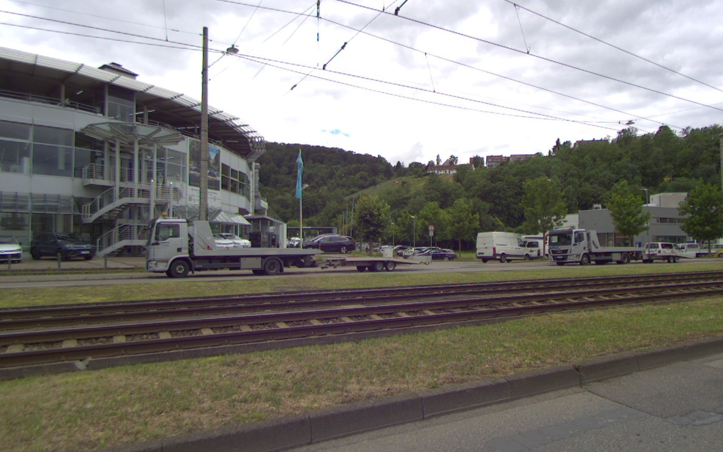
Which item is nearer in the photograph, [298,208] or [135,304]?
[135,304]

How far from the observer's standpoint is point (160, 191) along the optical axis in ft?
110

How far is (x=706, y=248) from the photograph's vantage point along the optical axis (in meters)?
52.4

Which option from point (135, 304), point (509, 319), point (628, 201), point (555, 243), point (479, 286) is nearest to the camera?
point (509, 319)

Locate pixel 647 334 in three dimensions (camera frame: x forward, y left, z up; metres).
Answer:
(6.22, -3.79, -1.38)

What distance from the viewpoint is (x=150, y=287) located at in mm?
12112

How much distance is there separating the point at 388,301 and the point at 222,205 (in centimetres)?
3751

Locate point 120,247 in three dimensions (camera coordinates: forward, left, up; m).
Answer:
(31.30, 16.47, -1.40)

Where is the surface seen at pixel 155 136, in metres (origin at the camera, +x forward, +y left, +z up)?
(33.59, 15.08, 6.25)

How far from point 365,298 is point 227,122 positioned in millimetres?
38824

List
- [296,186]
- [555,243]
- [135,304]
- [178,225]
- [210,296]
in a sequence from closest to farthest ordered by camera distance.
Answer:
[135,304] → [210,296] → [178,225] → [296,186] → [555,243]

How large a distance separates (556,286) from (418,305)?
6708 mm

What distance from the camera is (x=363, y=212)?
39.1 m

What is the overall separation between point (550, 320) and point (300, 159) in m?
23.6

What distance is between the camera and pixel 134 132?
31.9 metres

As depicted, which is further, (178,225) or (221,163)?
(221,163)

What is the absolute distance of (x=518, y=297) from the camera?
11564 mm

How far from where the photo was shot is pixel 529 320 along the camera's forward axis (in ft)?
24.7

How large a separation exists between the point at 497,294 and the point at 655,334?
514cm

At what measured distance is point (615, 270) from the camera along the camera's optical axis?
792 inches

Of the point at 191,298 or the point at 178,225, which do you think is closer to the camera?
the point at 191,298

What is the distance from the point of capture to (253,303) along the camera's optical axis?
987 centimetres

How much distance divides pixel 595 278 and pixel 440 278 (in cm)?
672
